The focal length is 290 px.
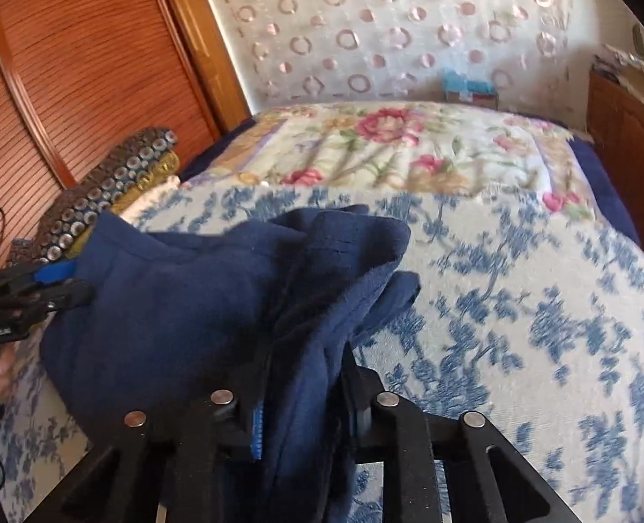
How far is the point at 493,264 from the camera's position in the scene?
0.503 ft

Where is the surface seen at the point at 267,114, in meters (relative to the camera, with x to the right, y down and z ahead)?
(-0.236, -0.669, 1.177)

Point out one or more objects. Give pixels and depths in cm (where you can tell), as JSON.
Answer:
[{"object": "bed", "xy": [545, 314], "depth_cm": 12.2}, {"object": "slatted wooden door", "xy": [76, 66]}, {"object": "navy garment", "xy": [179, 314], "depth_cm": 14.4}]

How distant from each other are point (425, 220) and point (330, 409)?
0.475 feet

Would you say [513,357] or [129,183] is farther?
[129,183]

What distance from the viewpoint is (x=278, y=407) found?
0.086m

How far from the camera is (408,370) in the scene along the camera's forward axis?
0.412 ft

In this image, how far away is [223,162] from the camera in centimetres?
87.8

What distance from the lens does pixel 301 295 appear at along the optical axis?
130 mm

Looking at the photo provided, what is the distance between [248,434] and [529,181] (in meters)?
0.811

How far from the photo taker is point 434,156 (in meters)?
0.737

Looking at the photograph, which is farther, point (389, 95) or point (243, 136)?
point (389, 95)

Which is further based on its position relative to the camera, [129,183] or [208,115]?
[208,115]

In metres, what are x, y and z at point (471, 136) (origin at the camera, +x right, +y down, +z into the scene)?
(0.493, -0.408, 0.789)

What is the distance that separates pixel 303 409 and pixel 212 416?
0.033 m

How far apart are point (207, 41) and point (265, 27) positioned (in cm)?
41.1

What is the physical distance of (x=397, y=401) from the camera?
2.92 inches

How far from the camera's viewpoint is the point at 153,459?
0.171ft
